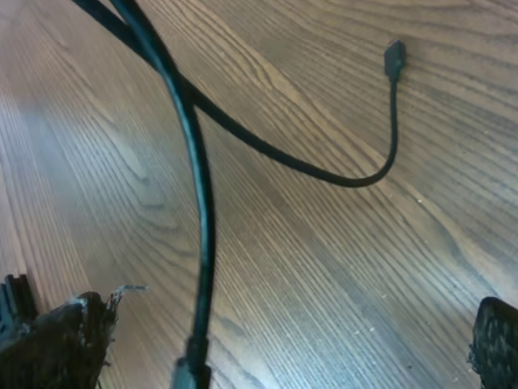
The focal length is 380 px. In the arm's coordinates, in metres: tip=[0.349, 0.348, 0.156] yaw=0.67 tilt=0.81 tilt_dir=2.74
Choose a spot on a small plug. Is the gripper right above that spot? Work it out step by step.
Small plug: at (397, 48)
Spot straight below the gripper: (416, 292)
Offset right in the image ≈ -0.002 m
Offset up in the image ≈ 0.170 m
Image right, in the arm's axes = (cos(yaw), sin(yaw)) = (cos(0.67), sin(0.67)) = (0.784, 0.621)
Image up, in the arm's axes = (-sin(yaw), cos(yaw)) = (-0.621, 0.784)
Move = offset right × image right + offset up × image up = -0.002 × (0.784, 0.621) + 0.170 × (-0.621, 0.784) = (-0.107, 0.132) m
Target = tip + move = (0.349, 0.348) + (-0.107, 0.132) = (0.242, 0.480) m
Distance to move = √((-0.107)² + 0.132²) = 0.170 m
Lined up (within 0.02 m)? 0.170 ≥ 0.02, so no
